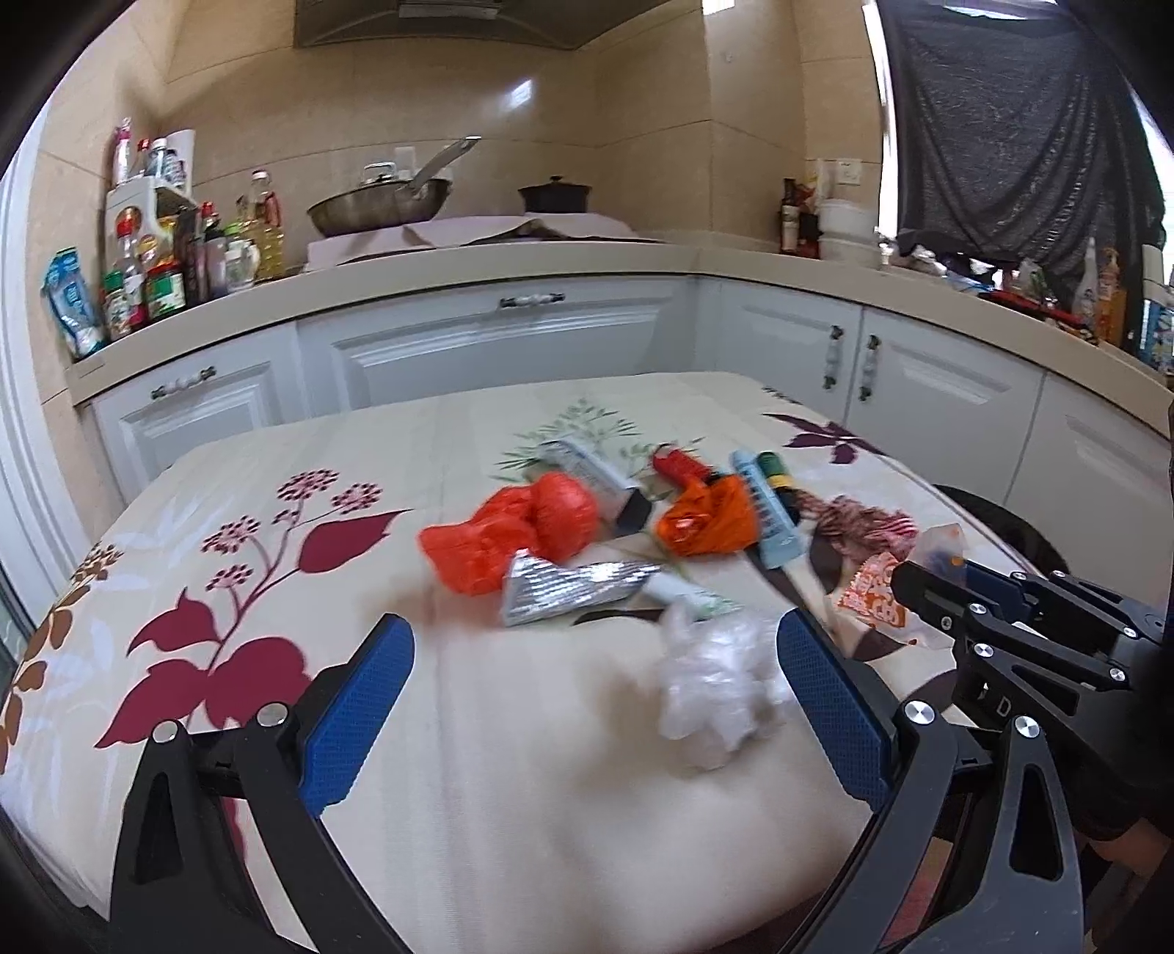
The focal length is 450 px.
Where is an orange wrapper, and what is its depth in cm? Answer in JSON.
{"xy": [711, 518], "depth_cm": 23.4}
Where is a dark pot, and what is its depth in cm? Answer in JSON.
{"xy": [552, 197], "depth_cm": 89.8}
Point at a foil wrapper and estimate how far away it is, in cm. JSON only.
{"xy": [540, 588], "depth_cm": 19.8}
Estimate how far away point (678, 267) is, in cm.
84.6
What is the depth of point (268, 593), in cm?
20.8
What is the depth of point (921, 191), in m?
0.807
